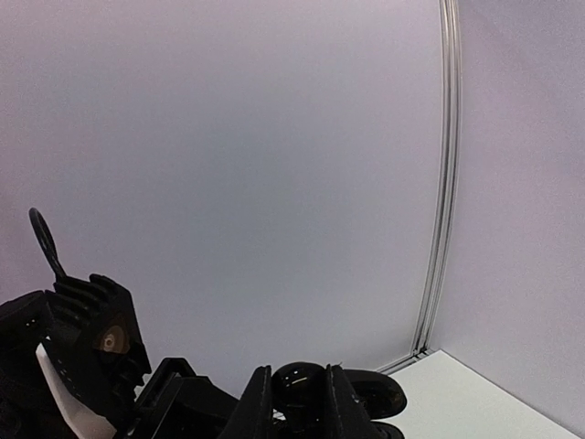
Q: What's the spatial distance between the spot at pixel (x=288, y=226) and the spot at pixel (x=156, y=48)?
(A) 52.6 cm
(B) 14.7 cm
(C) 34.4 cm
(D) 22.5 cm
A: C
Q: Checking: how far is the spot at pixel (x=392, y=390) from my camera right now?
(A) 10.3 cm
(B) 4.9 cm
(C) 21.7 cm
A: A
Q: Checking: how far is the spot at pixel (x=458, y=48) from my camera right now?
(A) 85.5 cm
(B) 130.1 cm
(C) 56.2 cm
A: C
Q: Could you check if the spot at pixel (x=156, y=48) is closer to the camera than 60 cm?
(A) No
(B) Yes
A: B
Q: What is the depth value of the spot at pixel (x=288, y=226)?
(A) 51.2 cm
(B) 92.8 cm
A: A
Q: how far away is the spot at pixel (x=327, y=151) from the spot at pixel (x=268, y=134)
(A) 19.7 cm
(B) 10.8 cm
A: B
Q: Give me the depth of the spot at pixel (x=268, y=134).
(A) 90.3 cm
(B) 46.3 cm
A: B
